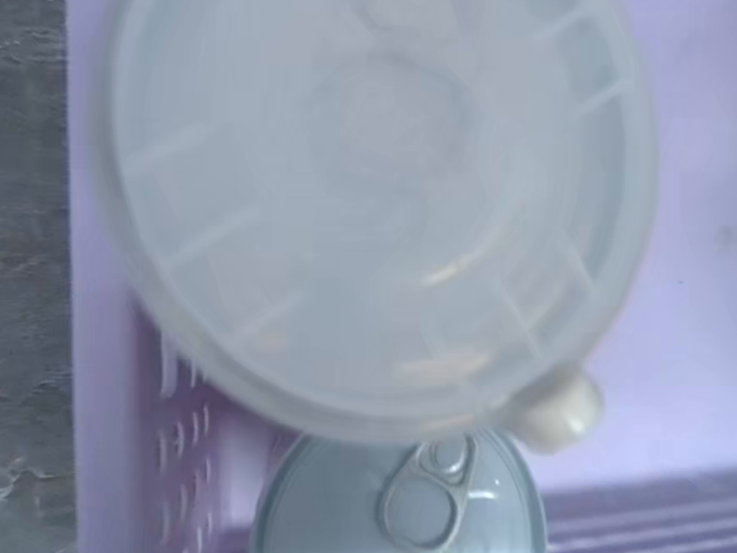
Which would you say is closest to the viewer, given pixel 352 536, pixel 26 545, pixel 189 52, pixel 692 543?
pixel 189 52

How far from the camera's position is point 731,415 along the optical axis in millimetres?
220

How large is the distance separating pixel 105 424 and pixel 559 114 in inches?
3.84

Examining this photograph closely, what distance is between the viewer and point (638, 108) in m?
0.07

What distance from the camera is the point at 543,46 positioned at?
70 mm

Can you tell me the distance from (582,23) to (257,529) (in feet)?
0.39

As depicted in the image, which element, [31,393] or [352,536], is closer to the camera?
[352,536]

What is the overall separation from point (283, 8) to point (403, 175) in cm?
2.2

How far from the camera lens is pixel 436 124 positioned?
68 millimetres

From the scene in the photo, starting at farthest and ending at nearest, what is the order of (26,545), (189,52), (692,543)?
(692,543) > (26,545) > (189,52)

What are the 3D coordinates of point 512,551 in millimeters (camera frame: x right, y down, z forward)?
(36, 64, 136)

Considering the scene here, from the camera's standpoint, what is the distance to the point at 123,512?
11.1 cm

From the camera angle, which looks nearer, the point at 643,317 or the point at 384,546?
the point at 384,546

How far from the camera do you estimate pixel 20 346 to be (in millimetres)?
191

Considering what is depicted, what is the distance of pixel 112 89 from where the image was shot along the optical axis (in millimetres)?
62

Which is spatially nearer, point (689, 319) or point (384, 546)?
point (384, 546)

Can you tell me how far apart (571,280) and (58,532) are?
191 mm

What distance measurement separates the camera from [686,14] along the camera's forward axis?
228 millimetres

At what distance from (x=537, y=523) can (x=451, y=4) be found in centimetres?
11.7

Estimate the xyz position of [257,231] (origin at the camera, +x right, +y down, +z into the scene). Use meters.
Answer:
(-0.012, -0.005, 0.064)

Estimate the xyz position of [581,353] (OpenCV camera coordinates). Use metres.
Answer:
(0.026, 0.009, 0.067)

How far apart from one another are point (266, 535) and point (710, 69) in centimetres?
23.6

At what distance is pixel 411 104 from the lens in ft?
0.22
